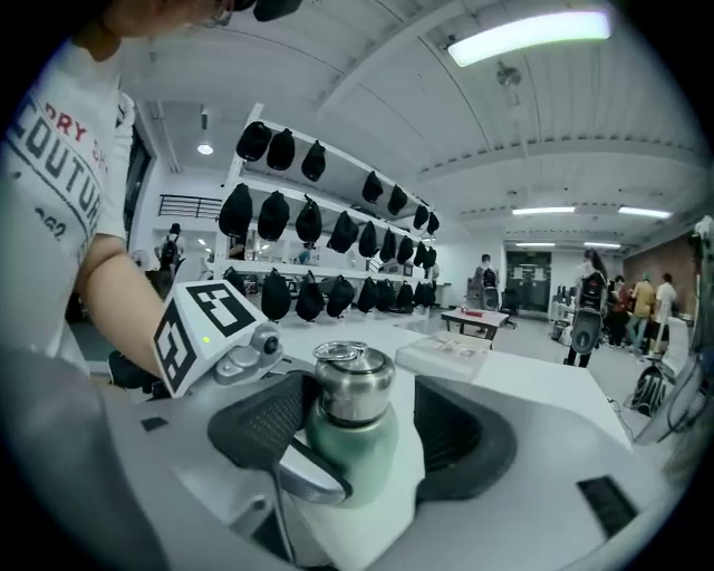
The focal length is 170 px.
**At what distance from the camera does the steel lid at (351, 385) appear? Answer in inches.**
About 3.7 inches

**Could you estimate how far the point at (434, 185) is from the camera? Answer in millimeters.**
About 2764 millimeters

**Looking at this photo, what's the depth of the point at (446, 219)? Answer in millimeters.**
About 3938 millimeters

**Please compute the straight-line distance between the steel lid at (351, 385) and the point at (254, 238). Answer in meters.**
About 0.897 meters

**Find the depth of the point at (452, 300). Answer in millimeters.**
About 4949 millimeters

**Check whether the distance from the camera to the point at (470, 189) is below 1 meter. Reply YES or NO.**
NO

